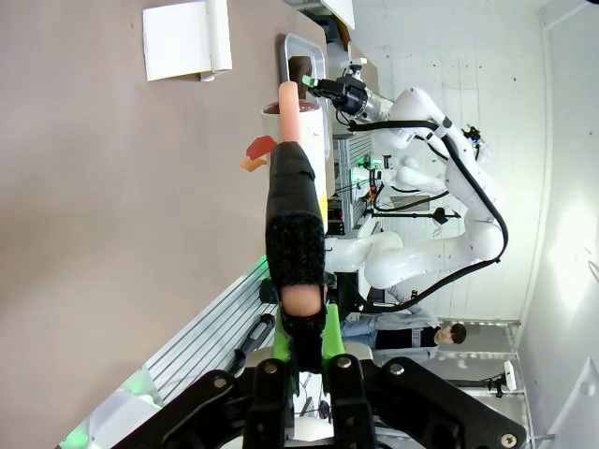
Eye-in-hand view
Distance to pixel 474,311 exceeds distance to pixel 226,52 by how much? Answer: approx. 3.72 m
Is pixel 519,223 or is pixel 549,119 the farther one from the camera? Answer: pixel 519,223
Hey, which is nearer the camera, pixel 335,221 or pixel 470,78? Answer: pixel 335,221
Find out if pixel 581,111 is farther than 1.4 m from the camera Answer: yes
